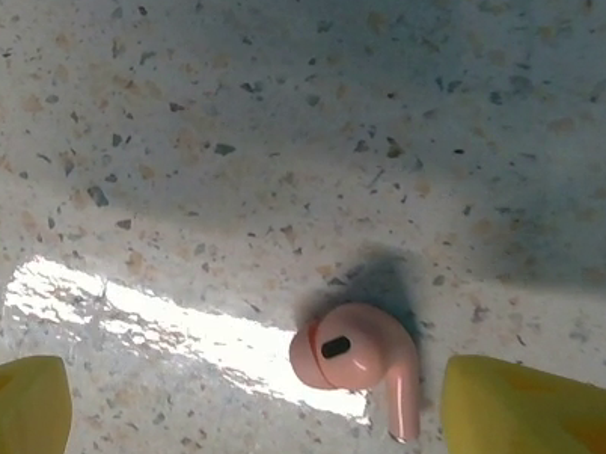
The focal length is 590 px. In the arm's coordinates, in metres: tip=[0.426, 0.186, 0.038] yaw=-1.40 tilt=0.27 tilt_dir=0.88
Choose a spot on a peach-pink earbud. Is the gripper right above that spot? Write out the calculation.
Peach-pink earbud: pixel (358, 347)
Spot straight below the gripper: (275, 305)
Gap right in the picture ≈ 0.016 m
Gap up in the picture ≈ 0.000 m
Picture right, in the arm's axes = (cos(yaw), sin(yaw)) = (cos(-1.40), sin(-1.40)) = (0.170, -0.985)
Picture up, in the arm's axes = (-sin(yaw), cos(yaw)) = (0.985, 0.170)
Move = gap right × picture right + gap up × picture up = 0.016 × (0.170, -0.985) + 0.000 × (0.985, 0.170) = (0.003, -0.016) m
Goal = tip + move = (0.426, 0.186) + (0.003, -0.016) = (0.429, 0.170) m
Distance to move = √(0.003² + (-0.016)²) = 0.016 m
Lined up (within 0.02 m)? 0.016 < 0.02, so yes
